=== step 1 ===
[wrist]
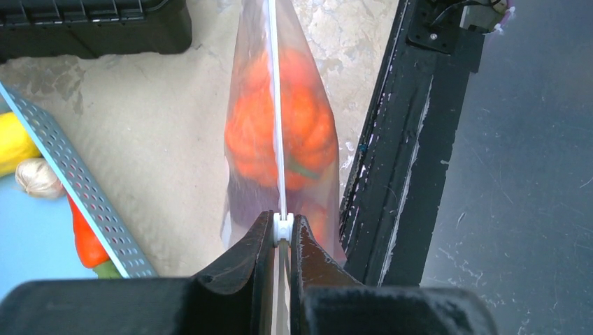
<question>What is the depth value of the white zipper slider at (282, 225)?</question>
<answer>Approx. 123 mm.</answer>
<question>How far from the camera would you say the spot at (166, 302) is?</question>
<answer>Approx. 31 mm.</answer>
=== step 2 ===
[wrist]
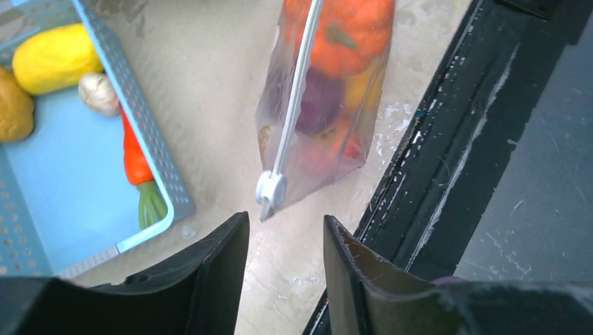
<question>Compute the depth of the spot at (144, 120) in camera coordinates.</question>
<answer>Approx. 343 mm.</answer>
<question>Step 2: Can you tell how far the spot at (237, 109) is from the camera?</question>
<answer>Approx. 385 mm.</answer>
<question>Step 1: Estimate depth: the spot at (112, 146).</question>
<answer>Approx. 390 mm.</answer>
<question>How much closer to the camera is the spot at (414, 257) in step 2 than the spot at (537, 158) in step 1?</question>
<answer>61 mm.</answer>
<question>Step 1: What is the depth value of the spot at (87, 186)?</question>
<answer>Approx. 343 mm.</answer>
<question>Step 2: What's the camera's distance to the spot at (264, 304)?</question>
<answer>Approx. 360 mm.</answer>
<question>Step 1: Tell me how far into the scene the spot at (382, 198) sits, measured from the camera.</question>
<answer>Approx. 394 mm.</answer>
